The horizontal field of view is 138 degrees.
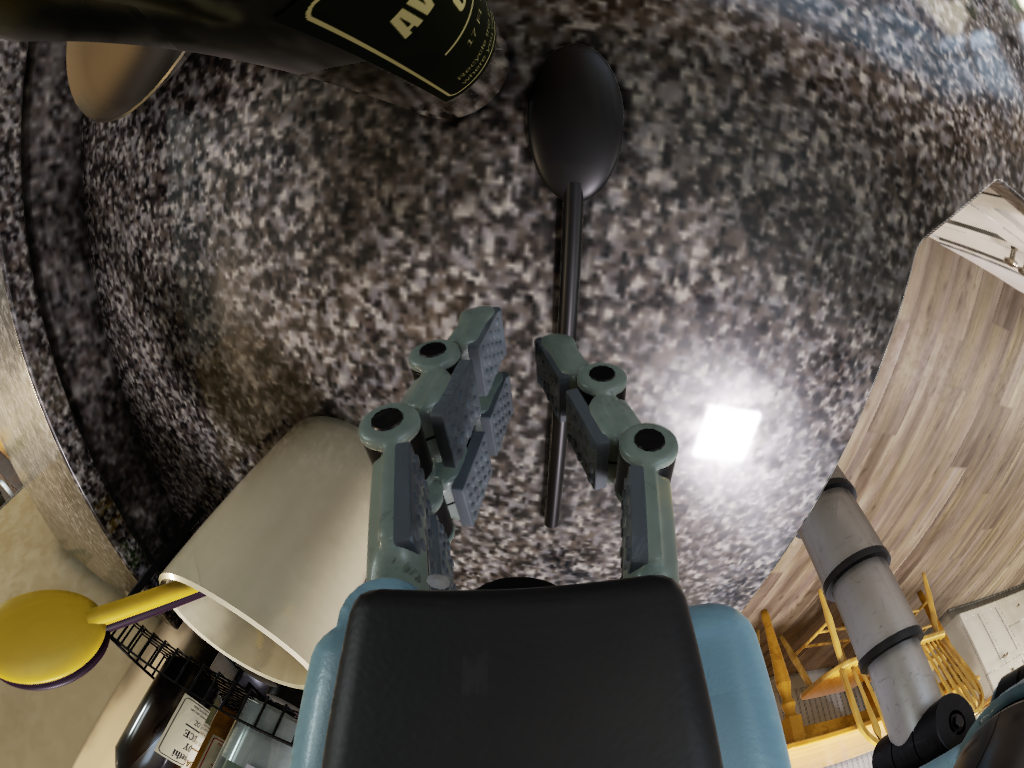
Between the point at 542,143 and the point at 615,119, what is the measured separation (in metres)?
0.036

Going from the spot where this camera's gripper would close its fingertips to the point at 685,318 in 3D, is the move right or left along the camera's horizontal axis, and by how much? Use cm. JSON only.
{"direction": "right", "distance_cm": 8.8}

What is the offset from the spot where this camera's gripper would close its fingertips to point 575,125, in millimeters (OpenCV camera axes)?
(25, -112, 19)

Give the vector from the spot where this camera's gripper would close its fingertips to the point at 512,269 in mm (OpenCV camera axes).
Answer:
(-3, -54, 66)

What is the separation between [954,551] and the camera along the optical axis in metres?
1.413

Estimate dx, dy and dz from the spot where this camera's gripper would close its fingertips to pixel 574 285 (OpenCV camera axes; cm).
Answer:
(2.7, -4.4, 5.6)

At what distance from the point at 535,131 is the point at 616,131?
3.7 centimetres

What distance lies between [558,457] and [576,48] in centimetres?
22.0

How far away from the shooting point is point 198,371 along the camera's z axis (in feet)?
0.897

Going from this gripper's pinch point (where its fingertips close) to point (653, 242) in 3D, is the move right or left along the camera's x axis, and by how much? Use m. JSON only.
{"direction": "right", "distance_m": 0.067}

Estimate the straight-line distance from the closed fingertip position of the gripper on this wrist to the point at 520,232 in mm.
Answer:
91

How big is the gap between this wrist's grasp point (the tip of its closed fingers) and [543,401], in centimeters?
10.1

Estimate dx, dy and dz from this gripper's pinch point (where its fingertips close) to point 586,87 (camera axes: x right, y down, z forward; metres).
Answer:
(0.030, -0.128, 0.011)

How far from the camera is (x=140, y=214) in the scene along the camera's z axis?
0.217 meters

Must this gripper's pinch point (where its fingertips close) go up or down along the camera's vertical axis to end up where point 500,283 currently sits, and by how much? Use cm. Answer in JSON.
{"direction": "up", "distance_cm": 4.8}

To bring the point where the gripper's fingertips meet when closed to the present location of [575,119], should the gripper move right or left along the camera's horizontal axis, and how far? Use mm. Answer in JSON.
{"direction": "right", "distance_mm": 25}

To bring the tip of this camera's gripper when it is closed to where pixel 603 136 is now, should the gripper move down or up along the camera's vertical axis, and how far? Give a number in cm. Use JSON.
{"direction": "up", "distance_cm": 10.7}

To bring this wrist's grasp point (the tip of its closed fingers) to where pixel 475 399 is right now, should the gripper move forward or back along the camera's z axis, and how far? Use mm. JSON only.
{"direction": "back", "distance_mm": 30}

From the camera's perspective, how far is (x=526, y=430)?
0.255 m

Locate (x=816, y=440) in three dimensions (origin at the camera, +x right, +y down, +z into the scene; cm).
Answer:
(20.3, 3.8, 23.2)
